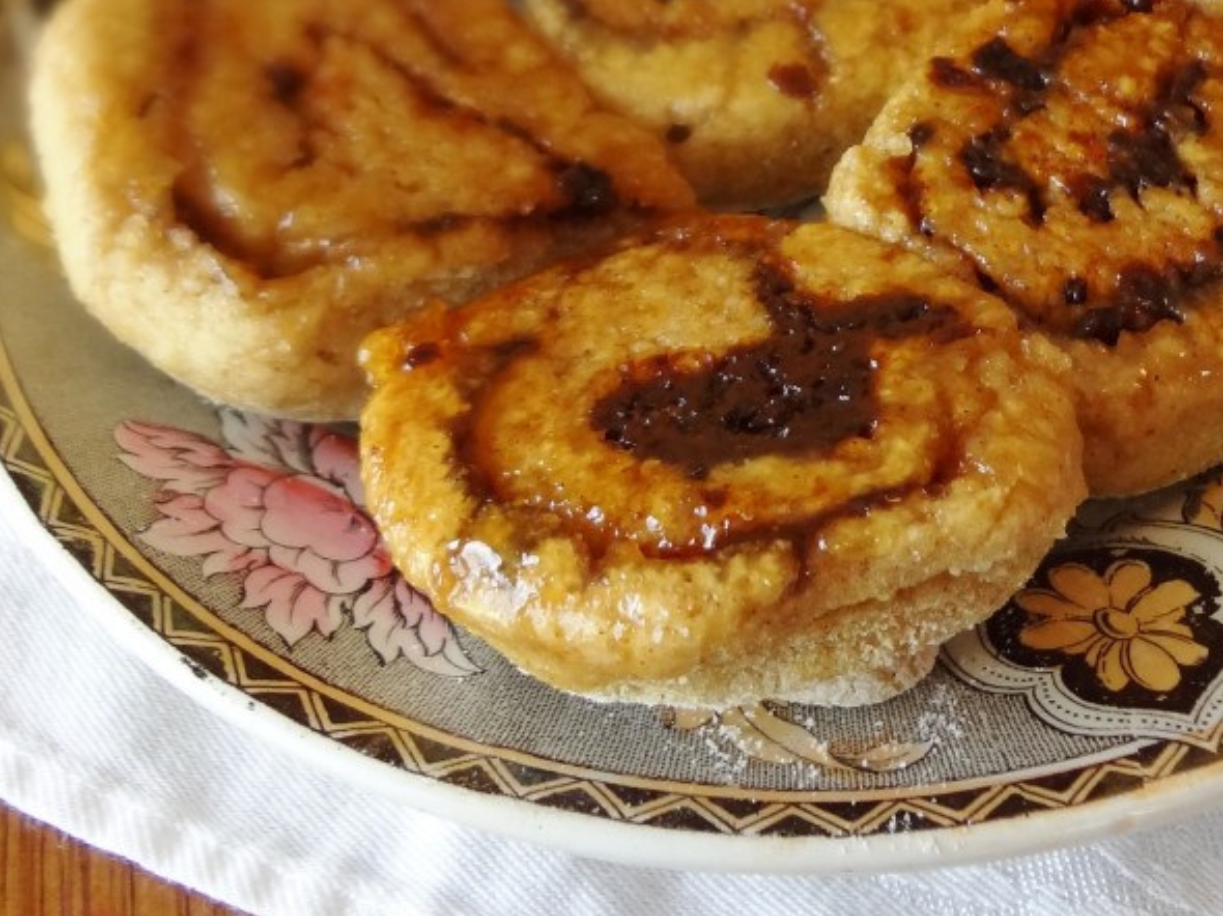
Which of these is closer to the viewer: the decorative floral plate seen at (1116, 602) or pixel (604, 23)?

decorative floral plate seen at (1116, 602)

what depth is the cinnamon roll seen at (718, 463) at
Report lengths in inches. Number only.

14.3

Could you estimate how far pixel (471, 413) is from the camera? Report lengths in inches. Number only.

14.8

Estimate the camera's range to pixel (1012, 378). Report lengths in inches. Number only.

14.5

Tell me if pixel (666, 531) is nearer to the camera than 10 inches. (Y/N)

N.

